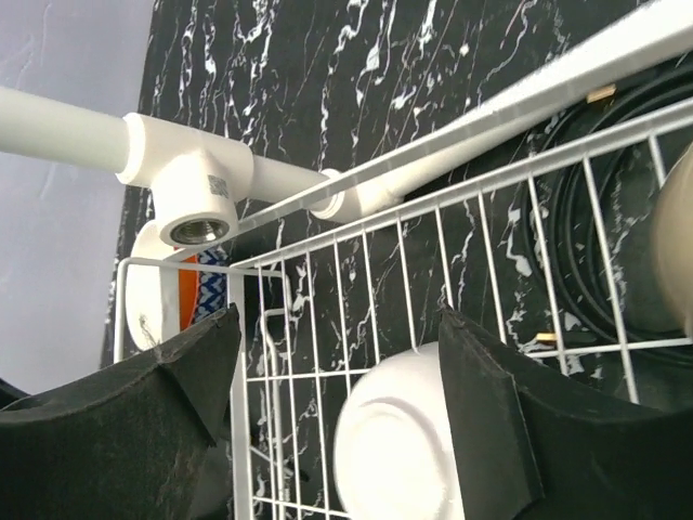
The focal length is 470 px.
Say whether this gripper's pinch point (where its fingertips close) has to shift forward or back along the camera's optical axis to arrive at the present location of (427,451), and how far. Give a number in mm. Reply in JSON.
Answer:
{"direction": "forward", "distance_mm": 33}

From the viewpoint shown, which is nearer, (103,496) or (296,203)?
(103,496)

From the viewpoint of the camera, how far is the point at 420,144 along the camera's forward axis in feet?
0.623

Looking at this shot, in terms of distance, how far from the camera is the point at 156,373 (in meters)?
0.092

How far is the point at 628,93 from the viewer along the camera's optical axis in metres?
0.218

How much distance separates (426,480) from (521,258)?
0.141 meters

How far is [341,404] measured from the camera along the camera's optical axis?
0.351 metres

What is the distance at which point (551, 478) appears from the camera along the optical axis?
2.47 inches

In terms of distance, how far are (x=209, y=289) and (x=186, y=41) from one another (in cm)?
33.8

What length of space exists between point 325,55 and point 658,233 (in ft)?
1.035

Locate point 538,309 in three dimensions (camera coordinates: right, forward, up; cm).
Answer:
(10.7, 25.8, -2.8)

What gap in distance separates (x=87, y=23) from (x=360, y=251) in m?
0.519

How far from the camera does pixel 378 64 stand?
0.355m

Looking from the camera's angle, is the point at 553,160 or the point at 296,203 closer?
the point at 553,160

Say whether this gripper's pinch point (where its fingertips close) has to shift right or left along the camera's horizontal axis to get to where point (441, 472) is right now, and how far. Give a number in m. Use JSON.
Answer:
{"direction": "right", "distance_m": 0.040}

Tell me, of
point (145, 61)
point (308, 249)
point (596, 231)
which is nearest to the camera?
point (596, 231)

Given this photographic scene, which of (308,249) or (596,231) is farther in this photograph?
(308,249)

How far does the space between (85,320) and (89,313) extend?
11 millimetres

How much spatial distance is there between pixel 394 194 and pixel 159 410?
23.8 centimetres

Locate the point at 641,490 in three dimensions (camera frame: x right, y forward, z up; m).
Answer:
(0.031, 0.048, -0.025)

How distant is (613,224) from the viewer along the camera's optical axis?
0.235 m

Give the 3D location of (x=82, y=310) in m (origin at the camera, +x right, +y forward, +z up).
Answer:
(-0.373, 0.671, -0.071)

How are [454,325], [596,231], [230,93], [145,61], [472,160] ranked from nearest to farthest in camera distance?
[454,325]
[596,231]
[472,160]
[230,93]
[145,61]

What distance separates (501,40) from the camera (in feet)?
0.942

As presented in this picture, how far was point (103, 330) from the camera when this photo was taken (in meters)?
0.670

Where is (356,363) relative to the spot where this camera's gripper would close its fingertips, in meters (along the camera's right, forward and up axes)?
(0.011, 0.196, -0.057)

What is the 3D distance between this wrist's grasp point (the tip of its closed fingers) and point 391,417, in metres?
0.070
